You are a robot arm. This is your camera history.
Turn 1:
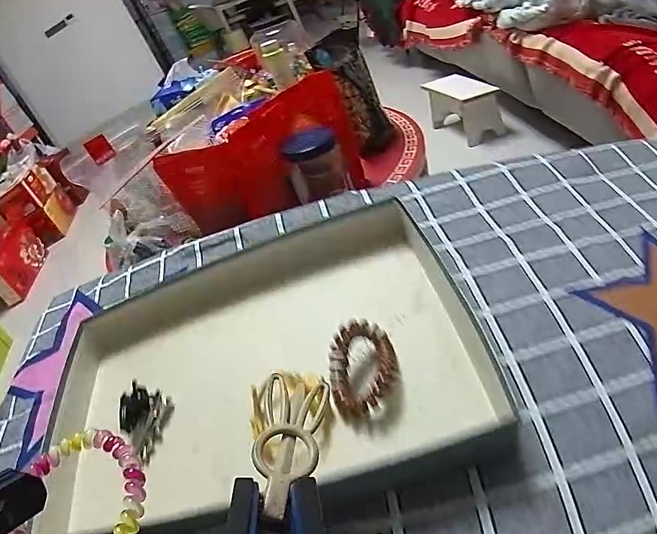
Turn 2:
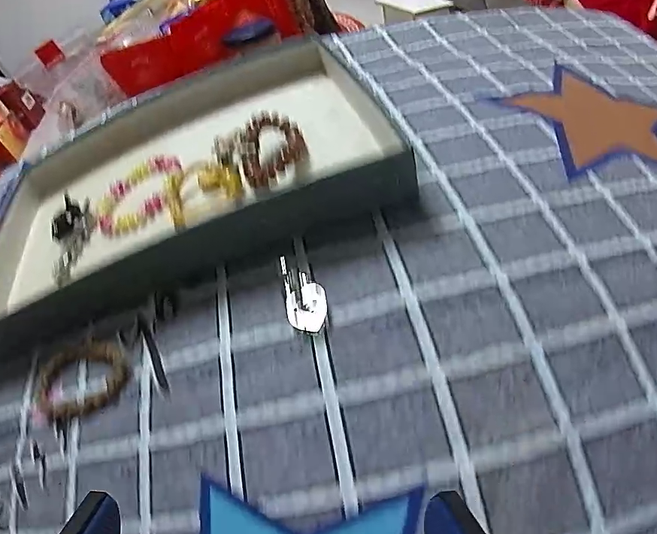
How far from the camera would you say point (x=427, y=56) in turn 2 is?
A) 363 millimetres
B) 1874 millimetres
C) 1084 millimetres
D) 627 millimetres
A)
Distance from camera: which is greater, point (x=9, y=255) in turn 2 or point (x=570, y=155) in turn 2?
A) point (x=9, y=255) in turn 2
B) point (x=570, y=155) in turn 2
A)
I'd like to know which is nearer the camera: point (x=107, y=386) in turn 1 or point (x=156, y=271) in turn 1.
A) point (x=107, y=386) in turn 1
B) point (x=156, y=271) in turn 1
A)
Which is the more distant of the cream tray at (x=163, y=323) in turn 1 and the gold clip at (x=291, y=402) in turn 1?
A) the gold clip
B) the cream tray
B)
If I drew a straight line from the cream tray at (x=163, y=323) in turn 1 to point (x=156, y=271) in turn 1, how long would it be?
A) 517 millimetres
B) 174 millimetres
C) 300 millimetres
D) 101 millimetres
D)
